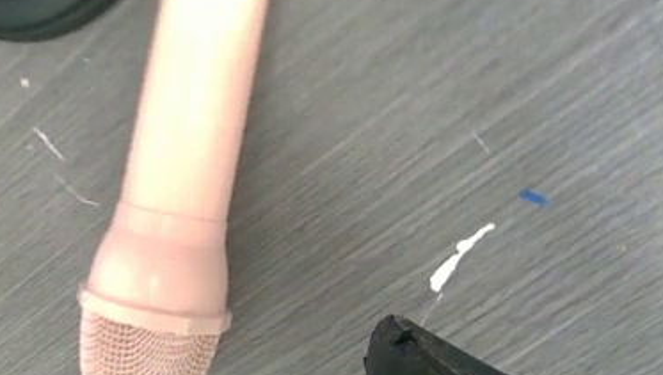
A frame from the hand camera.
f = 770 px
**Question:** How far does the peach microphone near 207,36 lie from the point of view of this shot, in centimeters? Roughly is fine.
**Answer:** It's 23 cm away.

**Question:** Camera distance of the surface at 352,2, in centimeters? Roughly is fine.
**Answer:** Depth: 26 cm.

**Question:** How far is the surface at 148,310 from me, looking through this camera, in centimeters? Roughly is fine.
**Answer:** The surface at 148,310 sits about 22 cm away.

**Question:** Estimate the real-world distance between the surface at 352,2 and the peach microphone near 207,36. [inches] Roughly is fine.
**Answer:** Somewhere around 2 in.

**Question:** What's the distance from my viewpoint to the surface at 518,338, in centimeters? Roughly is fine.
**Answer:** 25 cm or so.

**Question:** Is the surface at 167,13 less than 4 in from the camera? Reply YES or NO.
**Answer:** NO

